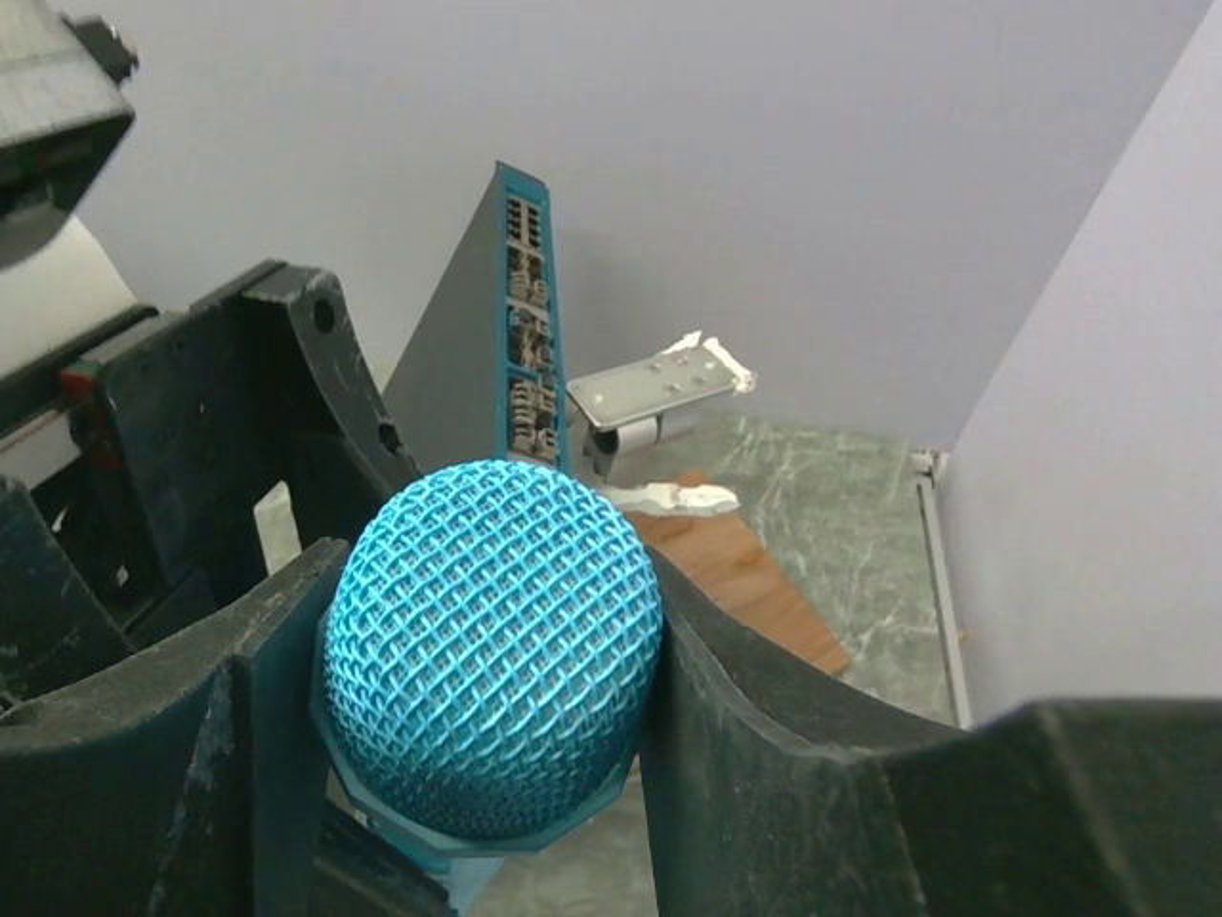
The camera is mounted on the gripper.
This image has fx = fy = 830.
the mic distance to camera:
9.9 centimetres
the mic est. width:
4.2 centimetres
